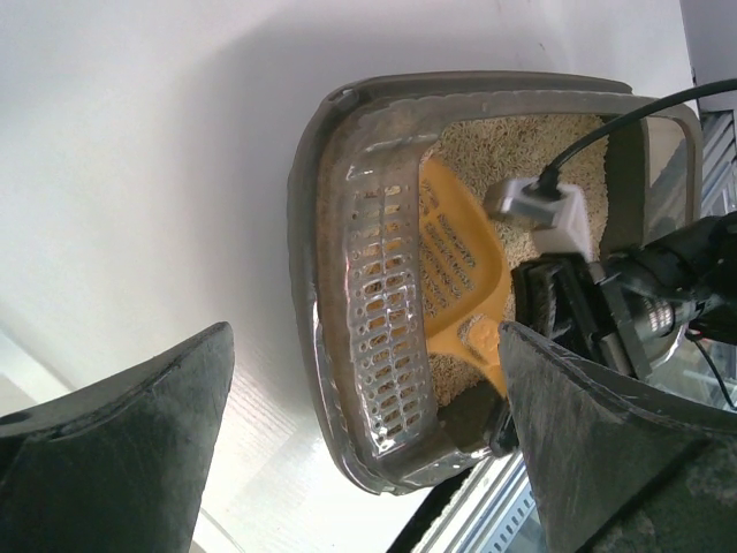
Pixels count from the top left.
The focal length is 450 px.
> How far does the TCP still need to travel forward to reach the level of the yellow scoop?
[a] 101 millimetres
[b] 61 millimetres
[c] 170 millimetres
a
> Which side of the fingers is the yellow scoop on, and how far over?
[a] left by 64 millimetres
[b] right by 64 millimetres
b
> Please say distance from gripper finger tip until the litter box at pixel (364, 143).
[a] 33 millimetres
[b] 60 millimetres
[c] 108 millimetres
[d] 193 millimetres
c
